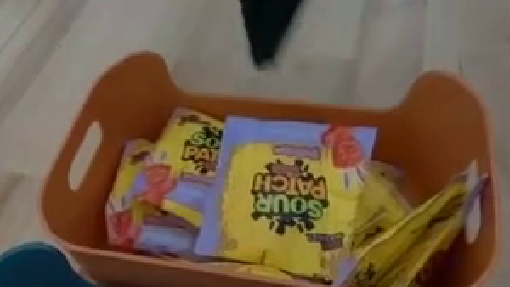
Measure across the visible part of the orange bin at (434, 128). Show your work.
Real size ~ 20.6 cm
Edge pixels: (47, 179), (497, 210)
Size in the image = sqrt((497 - 47)**2 + (210 - 179)**2) = 451 px
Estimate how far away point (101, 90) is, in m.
0.319
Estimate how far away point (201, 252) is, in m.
0.286
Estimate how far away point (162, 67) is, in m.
0.334
